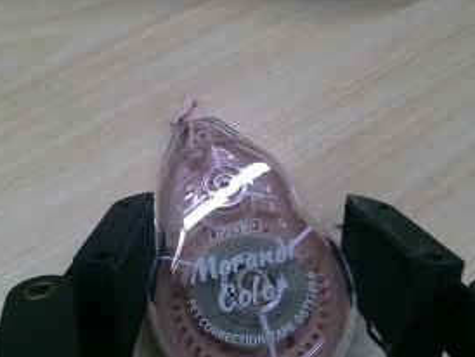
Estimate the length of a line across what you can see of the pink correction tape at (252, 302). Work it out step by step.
True size ≈ 4.2 cm
Opposite edges: (158, 245), (342, 256)
Apparent size = sqrt((342 - 158)^2 + (256 - 245)^2) = 184 px
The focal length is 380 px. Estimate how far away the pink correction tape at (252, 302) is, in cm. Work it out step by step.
Distance = focal length * true size / apparent size = 380 * 4.2 / 184 = 8.7 cm
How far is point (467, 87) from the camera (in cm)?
14.6
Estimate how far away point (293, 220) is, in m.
0.088
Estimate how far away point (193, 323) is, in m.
0.080
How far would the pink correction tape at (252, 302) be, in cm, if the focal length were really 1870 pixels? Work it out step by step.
Distance = focal length * true size / apparent size = 1870 * 4.2 / 184 = 42.7 cm
